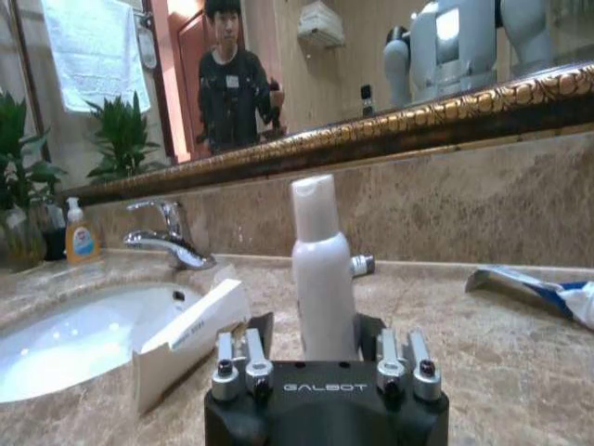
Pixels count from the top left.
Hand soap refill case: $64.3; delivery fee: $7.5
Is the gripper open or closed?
It looks open.
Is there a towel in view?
Yes, a white one.
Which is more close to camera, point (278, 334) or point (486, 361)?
Point (486, 361).
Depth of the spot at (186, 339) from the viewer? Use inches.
12.3 in.
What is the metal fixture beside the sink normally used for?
It is a faucet, used to run water into the sink.
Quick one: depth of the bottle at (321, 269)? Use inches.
7.6 in.
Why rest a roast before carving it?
Resting lets the juices settle back into the meat so it stays moist when cut.
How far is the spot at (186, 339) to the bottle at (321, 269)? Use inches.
7.4 in.
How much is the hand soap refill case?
The hand soap refill case costs $64.3.
